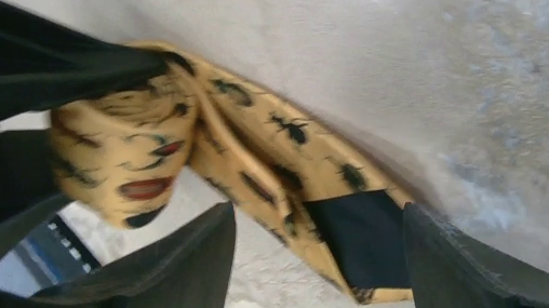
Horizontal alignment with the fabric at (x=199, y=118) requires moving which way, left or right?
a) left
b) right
a
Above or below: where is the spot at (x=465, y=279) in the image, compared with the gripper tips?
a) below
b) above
a
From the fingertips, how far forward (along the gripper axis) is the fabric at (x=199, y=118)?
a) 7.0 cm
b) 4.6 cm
a
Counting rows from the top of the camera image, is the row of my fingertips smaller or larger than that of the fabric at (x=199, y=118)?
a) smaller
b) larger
b
